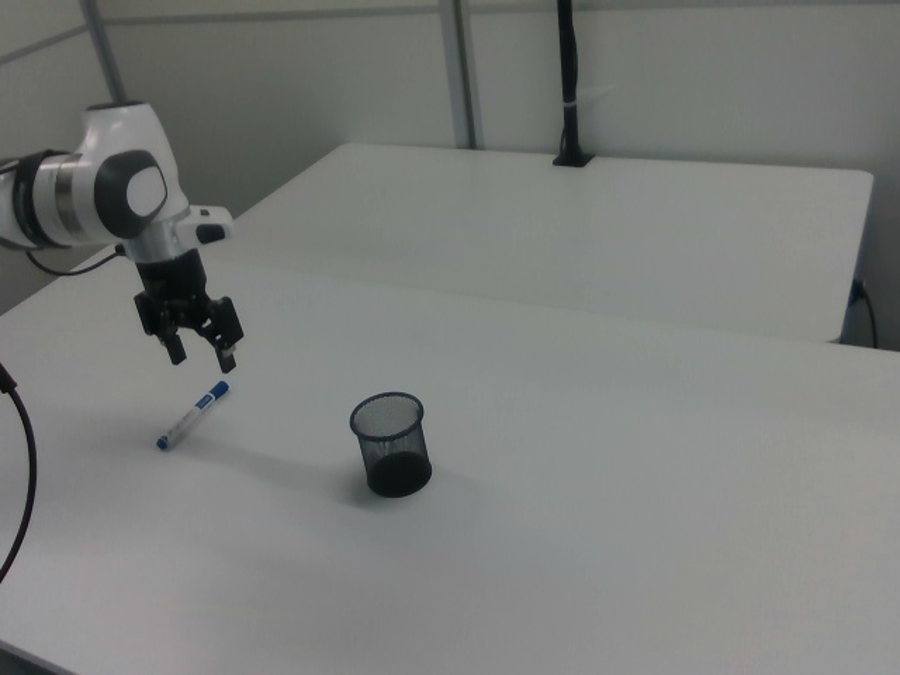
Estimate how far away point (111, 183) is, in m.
0.881
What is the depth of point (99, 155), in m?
0.895
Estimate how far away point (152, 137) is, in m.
0.959
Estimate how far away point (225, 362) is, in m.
1.099
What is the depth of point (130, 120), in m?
0.934
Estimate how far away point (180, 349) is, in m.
1.150
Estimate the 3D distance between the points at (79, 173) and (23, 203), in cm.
7.0
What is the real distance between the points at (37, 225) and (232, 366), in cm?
30.1
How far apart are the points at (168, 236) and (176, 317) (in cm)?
12.8
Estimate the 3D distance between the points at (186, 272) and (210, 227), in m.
0.064
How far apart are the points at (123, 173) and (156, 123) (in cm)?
10.9
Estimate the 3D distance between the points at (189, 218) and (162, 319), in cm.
15.5
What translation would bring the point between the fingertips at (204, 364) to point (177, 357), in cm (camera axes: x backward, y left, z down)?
-1.3, 4.0, -0.9
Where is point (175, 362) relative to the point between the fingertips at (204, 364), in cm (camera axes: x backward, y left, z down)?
-0.9, 4.2, -0.3
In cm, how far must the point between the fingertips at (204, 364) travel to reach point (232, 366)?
5.3
